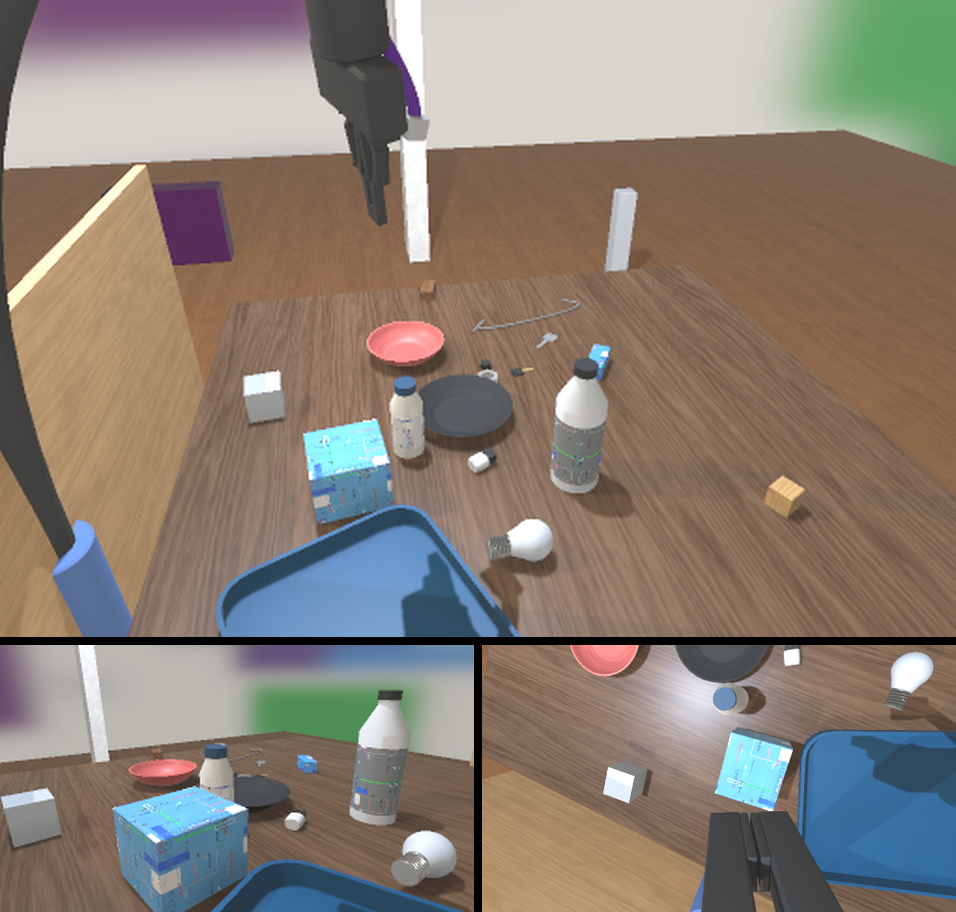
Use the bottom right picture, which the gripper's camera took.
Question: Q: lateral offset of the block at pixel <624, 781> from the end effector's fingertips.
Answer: left 16.7 cm

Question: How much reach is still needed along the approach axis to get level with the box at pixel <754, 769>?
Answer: 28.9 cm

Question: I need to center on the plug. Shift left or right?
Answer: right

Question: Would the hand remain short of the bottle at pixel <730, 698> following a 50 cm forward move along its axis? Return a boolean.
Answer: false

